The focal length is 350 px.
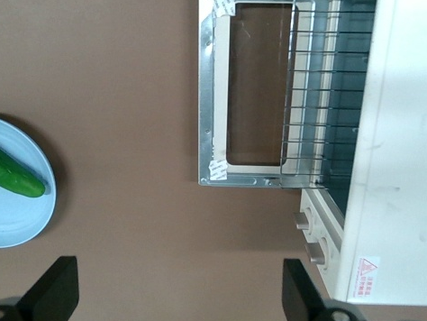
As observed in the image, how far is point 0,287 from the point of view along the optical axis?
0.628m

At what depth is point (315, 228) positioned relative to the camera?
1.487 ft

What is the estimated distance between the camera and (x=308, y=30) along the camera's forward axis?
17.25 inches

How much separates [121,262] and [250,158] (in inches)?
11.49

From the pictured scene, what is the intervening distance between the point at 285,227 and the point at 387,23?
1.263 feet

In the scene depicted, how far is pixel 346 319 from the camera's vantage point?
9.6 centimetres

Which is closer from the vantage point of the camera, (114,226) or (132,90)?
(132,90)

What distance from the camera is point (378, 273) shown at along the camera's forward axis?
367 millimetres

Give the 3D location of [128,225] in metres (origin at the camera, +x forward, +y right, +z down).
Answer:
(0.586, -0.143, 0.109)

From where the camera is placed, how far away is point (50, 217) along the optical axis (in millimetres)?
547

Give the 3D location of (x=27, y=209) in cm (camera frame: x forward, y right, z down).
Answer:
(56.4, -30.3, 8.0)

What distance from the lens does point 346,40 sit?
0.434 m

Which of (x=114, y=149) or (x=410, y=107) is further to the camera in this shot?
(x=114, y=149)

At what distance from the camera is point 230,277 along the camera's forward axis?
0.625 metres

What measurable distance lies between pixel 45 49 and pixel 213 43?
0.792ft

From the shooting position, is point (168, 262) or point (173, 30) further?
point (168, 262)

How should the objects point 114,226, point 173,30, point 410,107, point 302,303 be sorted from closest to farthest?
point 302,303 → point 410,107 → point 173,30 → point 114,226

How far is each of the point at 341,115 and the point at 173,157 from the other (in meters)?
0.254

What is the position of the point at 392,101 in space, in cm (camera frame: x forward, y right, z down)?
(30.2, 15.7, -5.2)

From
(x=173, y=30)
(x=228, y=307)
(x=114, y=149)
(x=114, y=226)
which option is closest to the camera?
(x=173, y=30)

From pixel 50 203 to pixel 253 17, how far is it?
1.368 ft

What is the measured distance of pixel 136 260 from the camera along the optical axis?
2.002ft

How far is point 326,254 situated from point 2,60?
0.507 m
